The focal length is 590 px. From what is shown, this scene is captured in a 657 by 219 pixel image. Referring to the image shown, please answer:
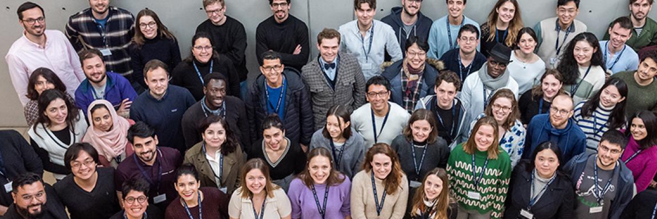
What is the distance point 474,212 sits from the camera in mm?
4041

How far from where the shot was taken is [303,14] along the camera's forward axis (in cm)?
554

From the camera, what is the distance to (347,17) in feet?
18.2

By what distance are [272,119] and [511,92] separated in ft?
5.41

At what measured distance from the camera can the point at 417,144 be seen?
400 cm

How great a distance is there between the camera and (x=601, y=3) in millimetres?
5417

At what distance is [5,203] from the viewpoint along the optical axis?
4.08 m

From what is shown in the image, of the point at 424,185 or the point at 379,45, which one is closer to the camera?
the point at 424,185

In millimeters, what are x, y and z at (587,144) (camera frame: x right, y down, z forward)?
(1940, 264, 4311)

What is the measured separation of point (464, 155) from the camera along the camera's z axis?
12.6 feet

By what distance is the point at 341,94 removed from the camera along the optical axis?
4705 millimetres

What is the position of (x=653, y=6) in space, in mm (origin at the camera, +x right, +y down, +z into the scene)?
(3058, -974, 5405)

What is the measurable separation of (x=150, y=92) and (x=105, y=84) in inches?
17.1

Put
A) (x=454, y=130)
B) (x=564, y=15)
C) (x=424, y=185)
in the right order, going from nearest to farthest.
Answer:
(x=424, y=185) → (x=454, y=130) → (x=564, y=15)

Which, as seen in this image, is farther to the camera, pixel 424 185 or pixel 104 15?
pixel 104 15

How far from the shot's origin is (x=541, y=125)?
4.09 meters

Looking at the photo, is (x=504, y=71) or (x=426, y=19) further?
(x=426, y=19)

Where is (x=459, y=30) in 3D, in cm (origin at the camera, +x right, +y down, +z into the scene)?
(111, -67, 496)

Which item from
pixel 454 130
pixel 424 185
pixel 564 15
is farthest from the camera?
pixel 564 15

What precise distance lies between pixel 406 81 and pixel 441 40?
78 centimetres

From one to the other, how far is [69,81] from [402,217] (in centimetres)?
305

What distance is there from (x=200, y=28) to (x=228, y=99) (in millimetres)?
1120

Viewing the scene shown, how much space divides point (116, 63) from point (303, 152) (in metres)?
2.06
